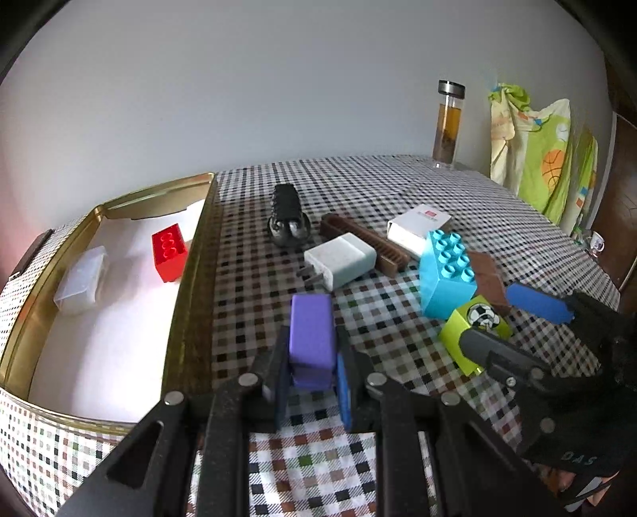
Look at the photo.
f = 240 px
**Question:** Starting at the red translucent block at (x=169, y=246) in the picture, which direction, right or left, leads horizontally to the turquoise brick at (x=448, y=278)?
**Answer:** Right.

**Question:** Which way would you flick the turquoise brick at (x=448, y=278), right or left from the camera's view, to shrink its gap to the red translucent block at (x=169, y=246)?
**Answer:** Left.

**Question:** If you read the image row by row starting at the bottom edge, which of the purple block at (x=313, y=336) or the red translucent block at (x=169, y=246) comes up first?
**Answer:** The purple block.

